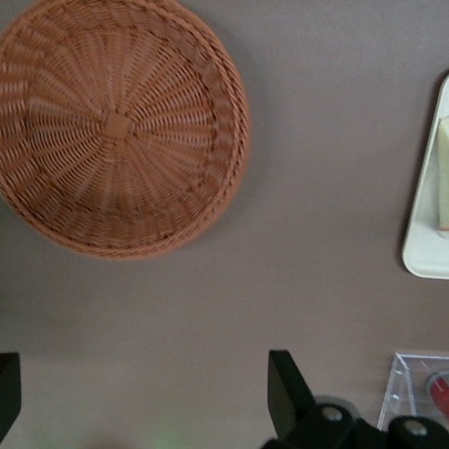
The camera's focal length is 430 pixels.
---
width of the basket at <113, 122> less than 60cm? yes
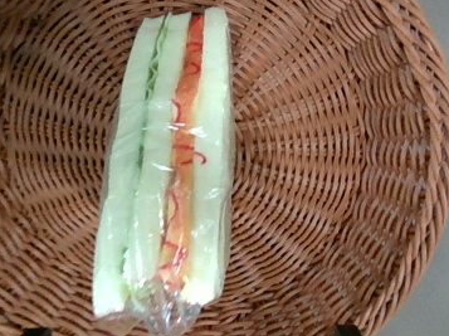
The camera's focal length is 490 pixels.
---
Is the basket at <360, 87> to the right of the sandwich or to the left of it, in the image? right
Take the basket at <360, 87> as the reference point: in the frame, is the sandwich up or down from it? down
